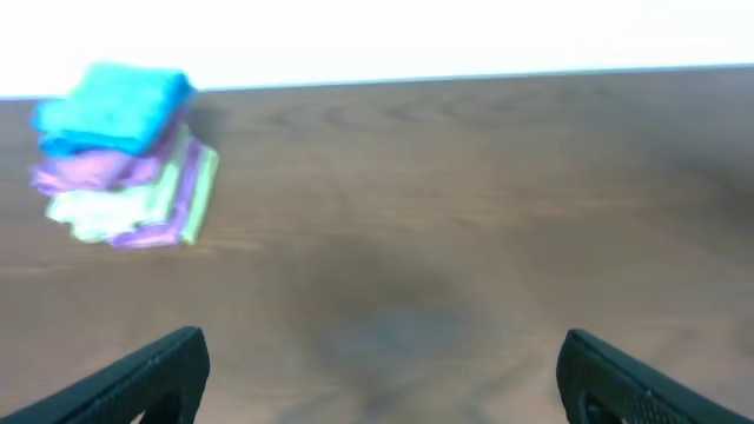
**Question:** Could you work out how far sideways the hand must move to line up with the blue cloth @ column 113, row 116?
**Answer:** Estimate: 283 millimeters to the left.

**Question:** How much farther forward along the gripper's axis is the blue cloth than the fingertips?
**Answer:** Approx. 334 millimeters.

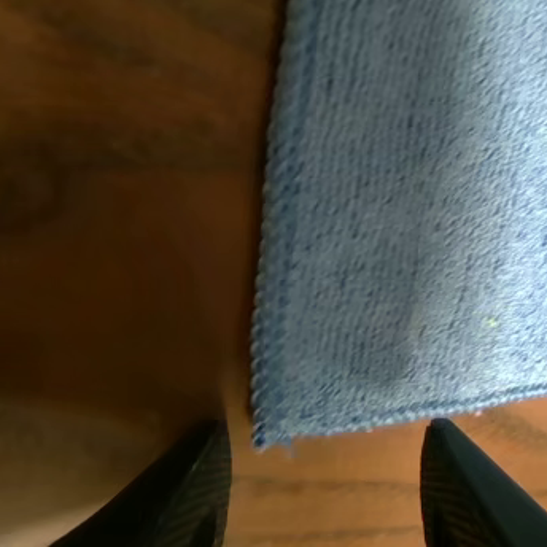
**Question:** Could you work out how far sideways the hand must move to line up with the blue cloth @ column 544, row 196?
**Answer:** Estimate: 52 millimeters to the right.

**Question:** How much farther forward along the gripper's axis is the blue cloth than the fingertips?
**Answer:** Approx. 42 millimeters.

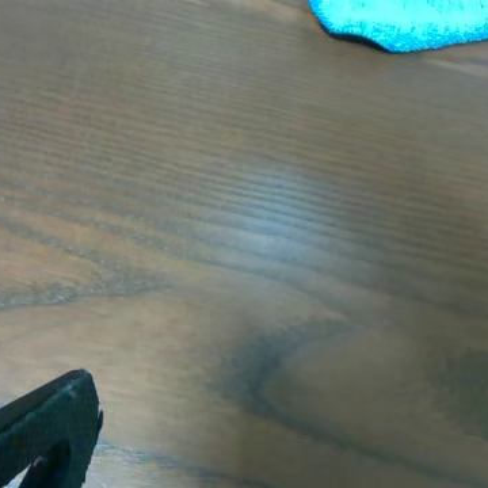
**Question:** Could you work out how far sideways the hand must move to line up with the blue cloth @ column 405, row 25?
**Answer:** Estimate: 61 millimeters to the right.

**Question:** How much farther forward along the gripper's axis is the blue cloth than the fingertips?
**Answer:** Approx. 227 millimeters.

